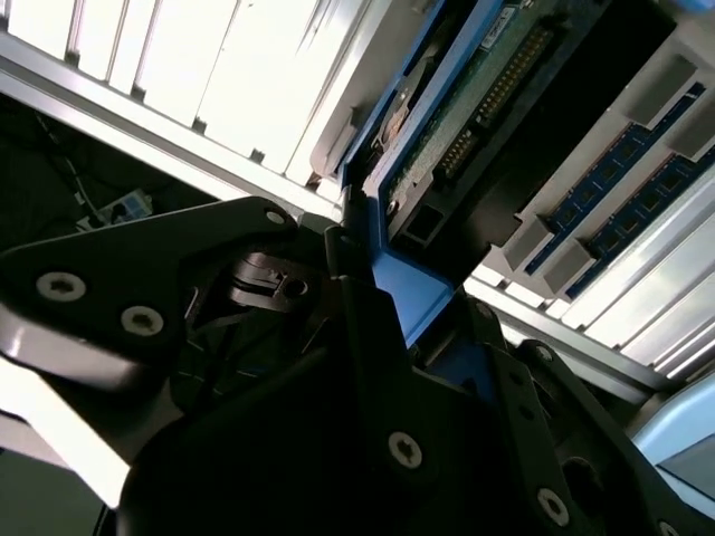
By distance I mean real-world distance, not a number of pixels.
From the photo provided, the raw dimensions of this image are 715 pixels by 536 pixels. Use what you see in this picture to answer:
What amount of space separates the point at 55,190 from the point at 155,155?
116.6 cm

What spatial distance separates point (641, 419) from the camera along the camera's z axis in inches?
14.52

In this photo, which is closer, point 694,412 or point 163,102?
point 163,102

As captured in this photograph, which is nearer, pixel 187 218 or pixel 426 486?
pixel 426 486

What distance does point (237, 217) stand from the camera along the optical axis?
10.1cm

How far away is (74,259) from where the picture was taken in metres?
0.07

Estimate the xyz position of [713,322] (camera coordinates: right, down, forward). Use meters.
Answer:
(0.281, 0.044, 0.343)

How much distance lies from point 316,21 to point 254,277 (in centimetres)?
19.7

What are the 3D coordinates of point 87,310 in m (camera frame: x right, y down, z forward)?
(-0.039, 0.007, 0.063)

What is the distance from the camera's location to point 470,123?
0.354 feet

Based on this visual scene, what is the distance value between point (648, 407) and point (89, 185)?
1.32 meters

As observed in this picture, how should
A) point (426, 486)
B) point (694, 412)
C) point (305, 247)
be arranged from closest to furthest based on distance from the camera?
point (426, 486), point (305, 247), point (694, 412)

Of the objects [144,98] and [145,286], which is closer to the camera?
[145,286]

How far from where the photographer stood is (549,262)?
0.31 meters

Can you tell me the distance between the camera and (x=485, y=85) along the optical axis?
10.8cm

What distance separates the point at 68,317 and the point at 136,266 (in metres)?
0.02

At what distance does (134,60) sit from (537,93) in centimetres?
25.0

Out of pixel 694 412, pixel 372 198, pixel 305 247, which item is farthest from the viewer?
pixel 694 412

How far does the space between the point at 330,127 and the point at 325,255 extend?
17.8 centimetres

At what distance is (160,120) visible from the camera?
0.907 feet

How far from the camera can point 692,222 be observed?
0.989ft

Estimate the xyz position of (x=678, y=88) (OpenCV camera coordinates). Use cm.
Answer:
(17.0, -9.3, 23.0)

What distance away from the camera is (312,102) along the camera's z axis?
26.8 centimetres
